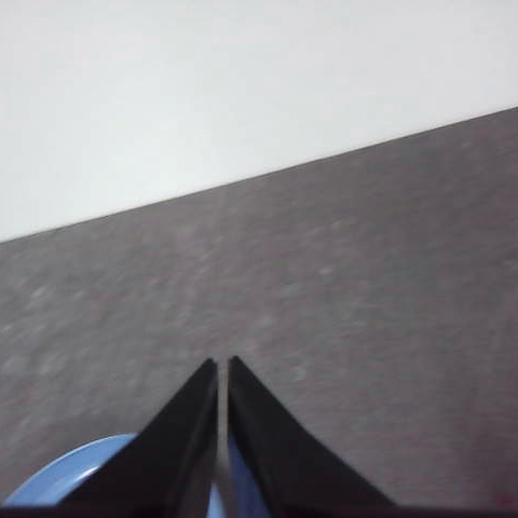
wrist frame vert delta from the gripper axis to the blue plate at (x=66, y=478): down: 9.2 in
forward gap from the gripper tips along the gripper's axis to the blue plate at (x=66, y=478): 7.7 in
the blue plate at (x=66, y=478) horizontal side vs hand: left
